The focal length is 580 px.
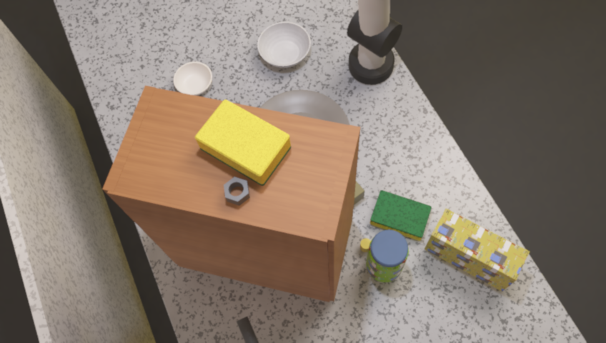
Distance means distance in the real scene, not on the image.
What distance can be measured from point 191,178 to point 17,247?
0.482 metres

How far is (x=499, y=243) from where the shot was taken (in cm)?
108.1

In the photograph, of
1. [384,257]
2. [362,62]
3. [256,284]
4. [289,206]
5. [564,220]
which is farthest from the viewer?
[564,220]

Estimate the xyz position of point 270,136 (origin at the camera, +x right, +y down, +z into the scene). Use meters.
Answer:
(-0.045, -0.049, 0.797)

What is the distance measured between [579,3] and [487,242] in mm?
1506

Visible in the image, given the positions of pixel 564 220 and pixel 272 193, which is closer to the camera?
pixel 272 193

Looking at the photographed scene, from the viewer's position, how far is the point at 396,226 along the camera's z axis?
3.861 feet

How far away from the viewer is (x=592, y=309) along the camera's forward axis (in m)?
1.729

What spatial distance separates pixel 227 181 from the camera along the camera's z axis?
0.814m

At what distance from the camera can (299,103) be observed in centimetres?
132.3

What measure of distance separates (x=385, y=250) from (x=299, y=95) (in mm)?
445

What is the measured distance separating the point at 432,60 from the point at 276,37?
2.933 ft

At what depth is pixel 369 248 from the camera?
107.7cm

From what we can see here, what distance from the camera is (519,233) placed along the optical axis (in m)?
1.833

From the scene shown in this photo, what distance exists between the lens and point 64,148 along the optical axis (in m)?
1.710

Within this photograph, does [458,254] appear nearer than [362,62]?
Yes

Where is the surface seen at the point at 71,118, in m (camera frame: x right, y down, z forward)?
(-0.791, -0.179, 1.977)
